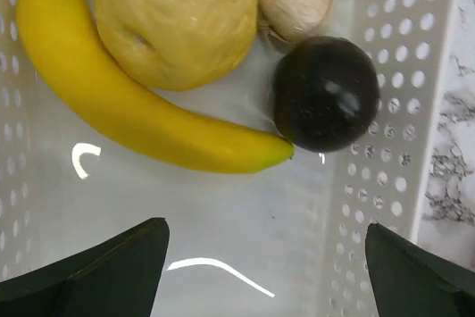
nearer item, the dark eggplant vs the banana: banana
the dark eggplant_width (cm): 5.8
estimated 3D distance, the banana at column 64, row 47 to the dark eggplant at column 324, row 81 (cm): 12.1
